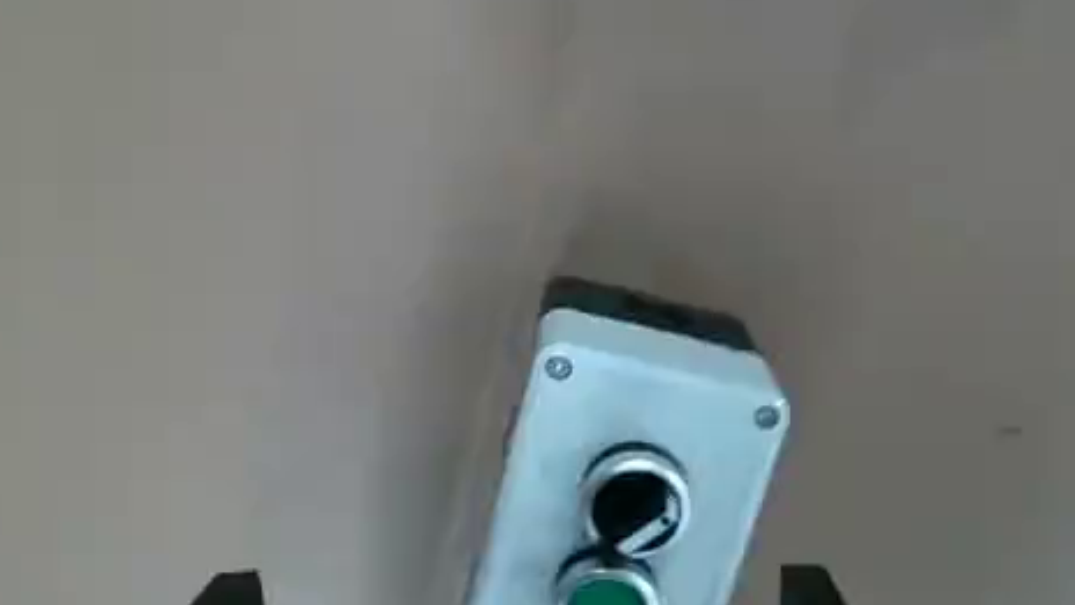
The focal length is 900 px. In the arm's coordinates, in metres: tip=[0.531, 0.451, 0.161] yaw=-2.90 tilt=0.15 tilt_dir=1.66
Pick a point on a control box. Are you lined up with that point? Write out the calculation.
Control box: at (652, 418)
Spot straight below the gripper: (555, 386)
Gap right in the image ≈ 0.025 m
Gap up in the image ≈ -0.009 m
Image right, in the arm's axes = (cos(yaw), sin(yaw)) = (cos(-2.90), sin(-2.90)) = (-0.971, -0.239)
Image up, in the arm's axes = (-sin(yaw), cos(yaw)) = (0.239, -0.971)
Move = gap right * image right + gap up * image up = 0.025 * (-0.971, -0.239) + (-0.009) * (0.239, -0.971) = (-0.026, 0.003) m
Goal = tip + move = (0.531, 0.451) + (-0.026, 0.003) = (0.505, 0.454) m
Length of the move = sqrt((-0.026)^2 + 0.003^2) = 0.026 m
Lined up (within 0.02 m)? 0.026 >= 0.02, so no
